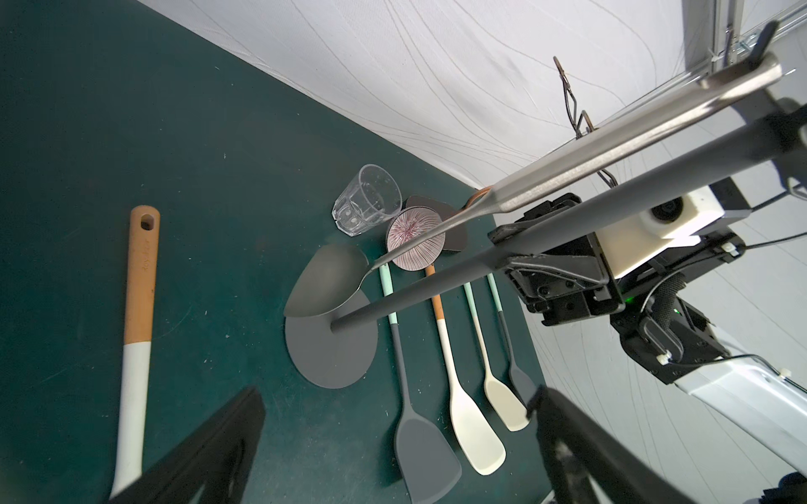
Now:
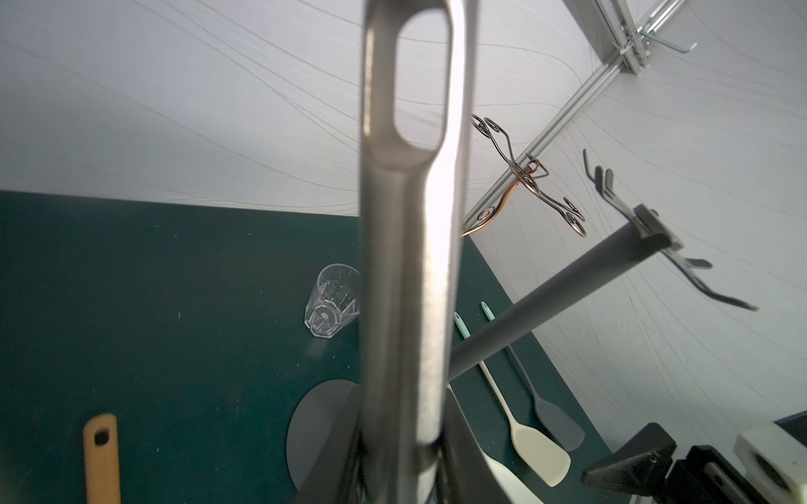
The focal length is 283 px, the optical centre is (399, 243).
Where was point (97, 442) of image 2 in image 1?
[143, 227]
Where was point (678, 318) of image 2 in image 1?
hidden
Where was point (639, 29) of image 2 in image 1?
[741, 40]
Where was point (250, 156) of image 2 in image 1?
[322, 34]
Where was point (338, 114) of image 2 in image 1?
[419, 21]
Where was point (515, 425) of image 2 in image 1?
[489, 376]
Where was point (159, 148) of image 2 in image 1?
out of view
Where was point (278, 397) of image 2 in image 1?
[298, 264]
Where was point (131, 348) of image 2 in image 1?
[180, 165]
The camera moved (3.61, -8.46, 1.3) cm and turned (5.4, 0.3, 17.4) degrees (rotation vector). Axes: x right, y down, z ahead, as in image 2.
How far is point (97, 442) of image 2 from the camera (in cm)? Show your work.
Same point in image 1: (143, 227)
Lens distortion: small, but non-square pixels can throw off triangulation
Depth ≈ 26.0 cm
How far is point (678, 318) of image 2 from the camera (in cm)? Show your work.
Same point in image 1: hidden, so can't triangulate
Depth ≈ 60.4 cm
